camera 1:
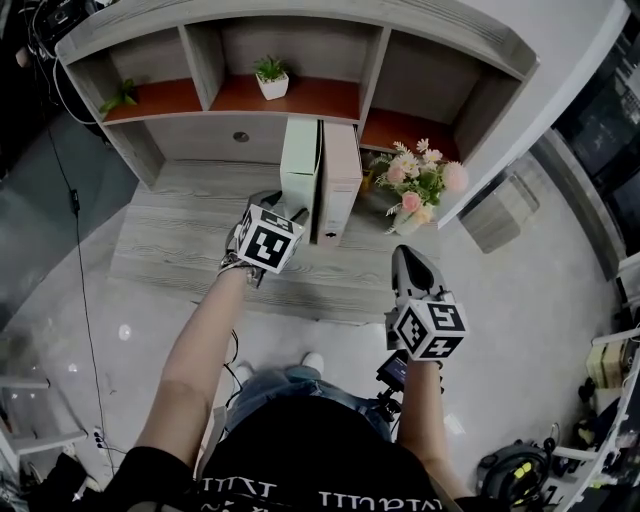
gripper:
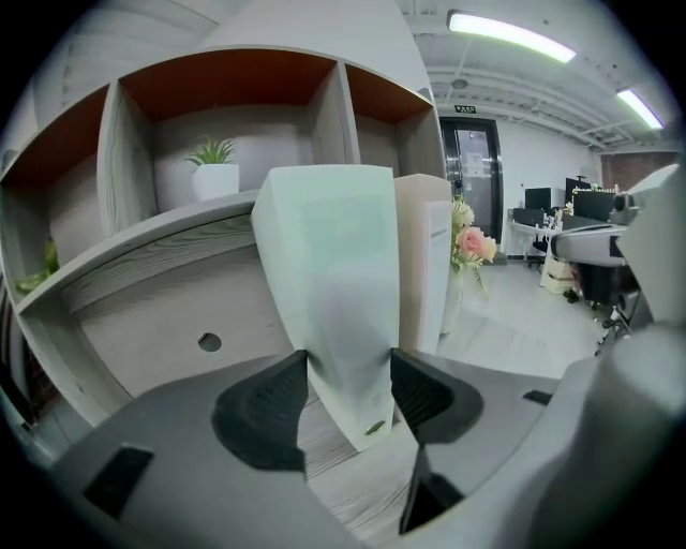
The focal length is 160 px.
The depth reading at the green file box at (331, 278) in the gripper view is 0.063 m.
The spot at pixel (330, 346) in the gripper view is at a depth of 0.072 m.
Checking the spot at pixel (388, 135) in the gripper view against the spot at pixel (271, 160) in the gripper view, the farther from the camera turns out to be the spot at pixel (388, 135) in the gripper view.
